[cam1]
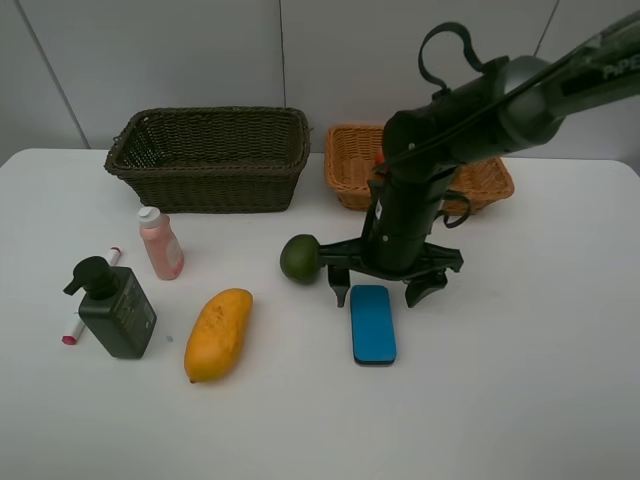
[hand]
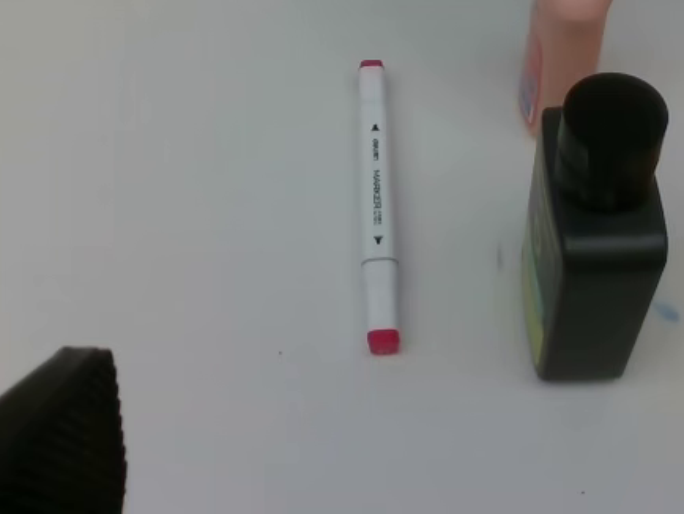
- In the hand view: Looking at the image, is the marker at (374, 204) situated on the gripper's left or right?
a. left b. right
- a
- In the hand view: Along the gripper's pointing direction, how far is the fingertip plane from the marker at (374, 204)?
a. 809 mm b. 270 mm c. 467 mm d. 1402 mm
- b
